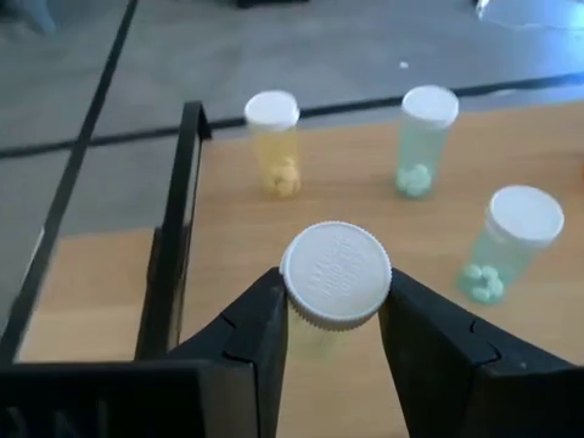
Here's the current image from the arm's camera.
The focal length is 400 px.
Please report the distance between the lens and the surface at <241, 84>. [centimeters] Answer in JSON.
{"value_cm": 172.7}
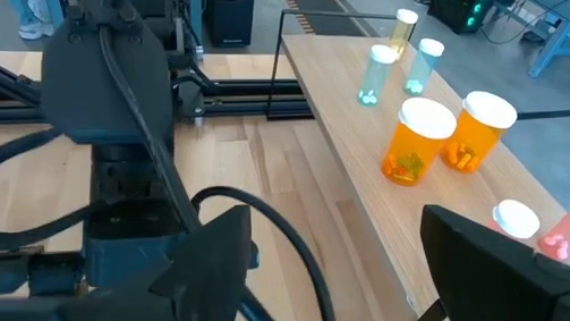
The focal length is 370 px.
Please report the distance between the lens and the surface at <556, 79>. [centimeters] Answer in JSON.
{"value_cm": 290.1}
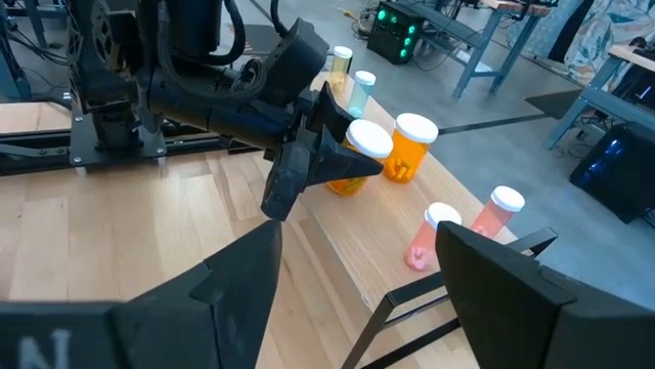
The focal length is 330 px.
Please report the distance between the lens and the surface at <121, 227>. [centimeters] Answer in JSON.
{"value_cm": 42.5}
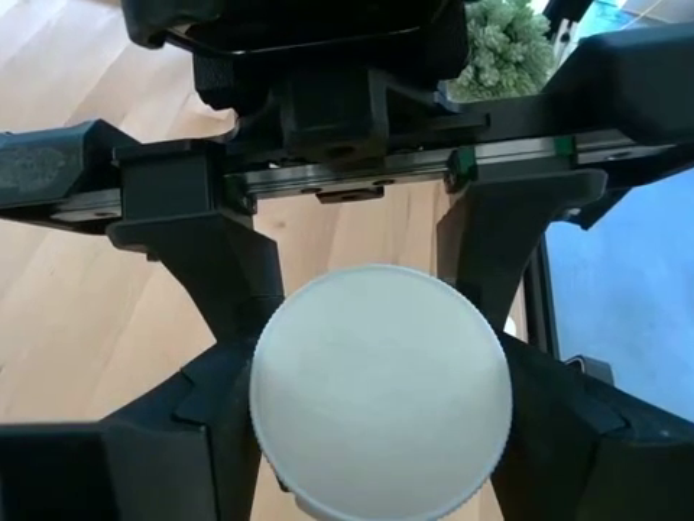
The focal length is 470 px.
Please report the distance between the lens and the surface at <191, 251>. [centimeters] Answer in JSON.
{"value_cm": 12.2}
